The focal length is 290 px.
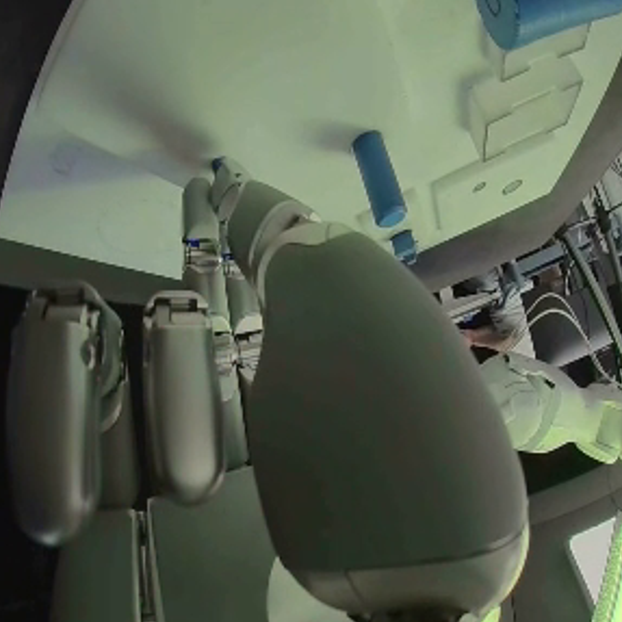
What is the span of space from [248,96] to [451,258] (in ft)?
1.411

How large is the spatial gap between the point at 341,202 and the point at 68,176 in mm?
180

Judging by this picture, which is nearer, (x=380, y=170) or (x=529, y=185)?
(x=380, y=170)

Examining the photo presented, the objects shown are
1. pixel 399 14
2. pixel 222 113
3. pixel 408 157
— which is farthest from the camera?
pixel 408 157

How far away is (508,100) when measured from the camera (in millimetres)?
121

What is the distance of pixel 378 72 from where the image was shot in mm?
112

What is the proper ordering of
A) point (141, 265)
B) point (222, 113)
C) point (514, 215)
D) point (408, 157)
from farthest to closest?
point (514, 215) → point (141, 265) → point (408, 157) → point (222, 113)

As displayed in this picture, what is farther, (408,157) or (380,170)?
(408,157)

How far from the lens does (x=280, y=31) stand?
0.086m

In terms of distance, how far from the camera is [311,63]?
10.2 cm

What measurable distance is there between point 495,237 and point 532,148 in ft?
0.850

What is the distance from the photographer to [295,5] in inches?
3.08

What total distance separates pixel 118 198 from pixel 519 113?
23.7 cm

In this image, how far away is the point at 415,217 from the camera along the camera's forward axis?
259 millimetres

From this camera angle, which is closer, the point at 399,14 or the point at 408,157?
the point at 399,14

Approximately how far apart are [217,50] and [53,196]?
0.403 feet

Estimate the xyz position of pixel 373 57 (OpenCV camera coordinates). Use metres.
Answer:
(0.028, -0.086, 0.104)

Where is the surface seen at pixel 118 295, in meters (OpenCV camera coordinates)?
(-0.195, -0.010, 0.257)

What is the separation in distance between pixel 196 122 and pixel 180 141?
12 millimetres

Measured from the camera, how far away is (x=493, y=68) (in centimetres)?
11.0

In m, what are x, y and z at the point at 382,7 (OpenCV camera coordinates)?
(0.028, -0.090, 0.084)

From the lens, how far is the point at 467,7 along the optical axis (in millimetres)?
85

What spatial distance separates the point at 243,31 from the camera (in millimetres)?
82
